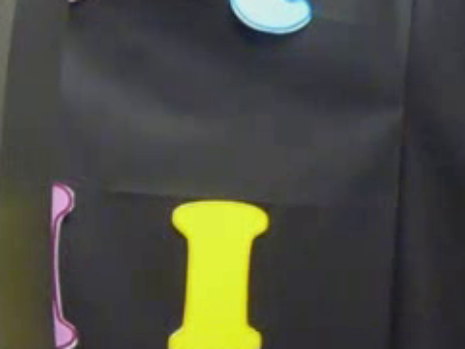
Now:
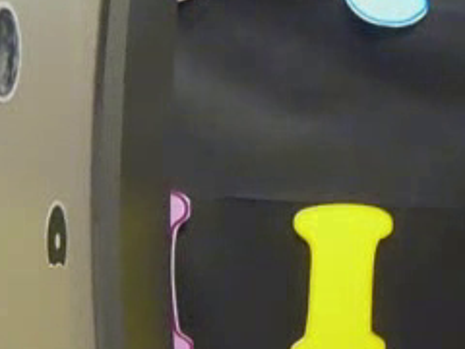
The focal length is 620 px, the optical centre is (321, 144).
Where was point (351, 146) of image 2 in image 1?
[232, 145]
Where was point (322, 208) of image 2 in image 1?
[201, 204]
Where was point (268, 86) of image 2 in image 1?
[153, 86]
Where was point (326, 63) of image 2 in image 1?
[210, 65]
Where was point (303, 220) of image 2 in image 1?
[181, 215]
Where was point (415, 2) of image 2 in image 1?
[299, 10]
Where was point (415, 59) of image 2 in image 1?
[297, 64]
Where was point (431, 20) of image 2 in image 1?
[314, 27]
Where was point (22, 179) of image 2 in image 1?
out of view
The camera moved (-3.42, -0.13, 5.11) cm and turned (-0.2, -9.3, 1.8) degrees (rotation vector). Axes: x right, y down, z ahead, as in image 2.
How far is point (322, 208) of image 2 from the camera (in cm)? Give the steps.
In image 1: (201, 204)
Lens distortion: too large to triangulate
Depth by eye ≈ 104.1 cm
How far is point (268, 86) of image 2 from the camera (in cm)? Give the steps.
In image 1: (153, 86)
Lens distortion: too large to triangulate
Depth by eye ≈ 102.6 cm
